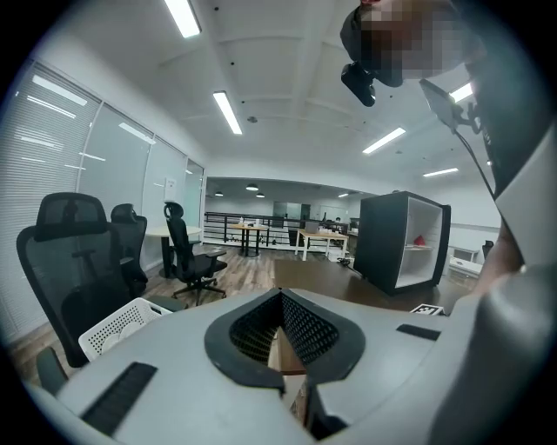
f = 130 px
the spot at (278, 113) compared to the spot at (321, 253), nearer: The spot at (278, 113)
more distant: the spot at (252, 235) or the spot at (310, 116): The spot at (252, 235)
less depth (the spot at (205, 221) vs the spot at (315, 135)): The spot at (315, 135)
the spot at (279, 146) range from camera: 351 cm
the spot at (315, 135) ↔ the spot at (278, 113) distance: 127 cm
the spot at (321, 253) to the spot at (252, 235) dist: 221 cm
